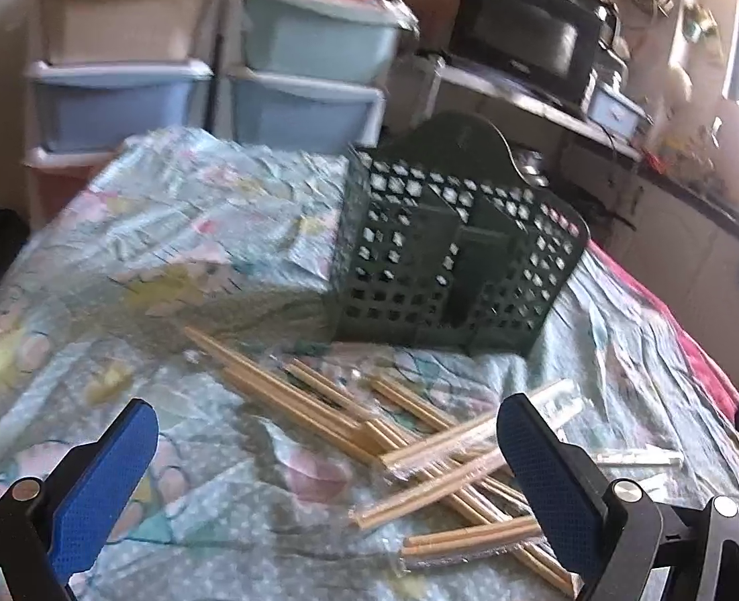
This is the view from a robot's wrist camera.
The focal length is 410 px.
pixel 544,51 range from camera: 76.9 centimeters
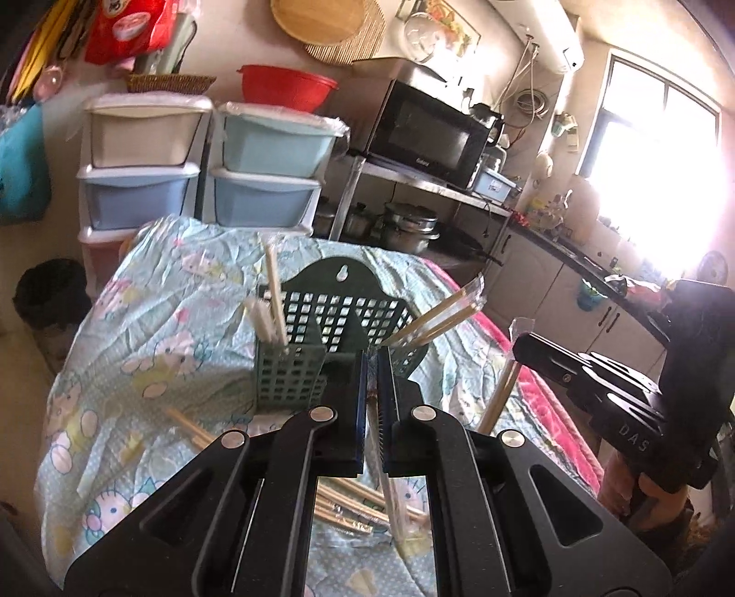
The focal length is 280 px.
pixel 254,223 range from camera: 73.3 centimeters
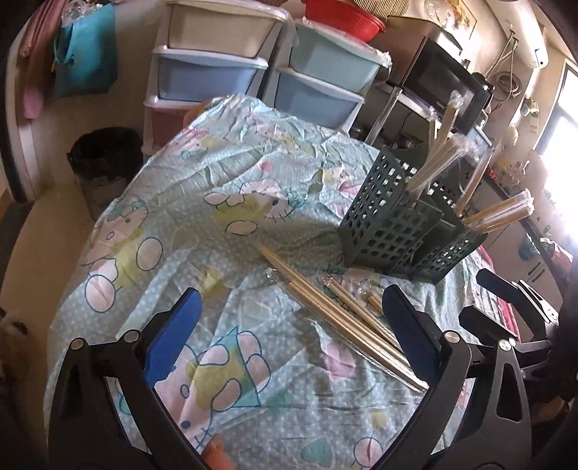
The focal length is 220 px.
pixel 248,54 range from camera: 47.9 centimeters
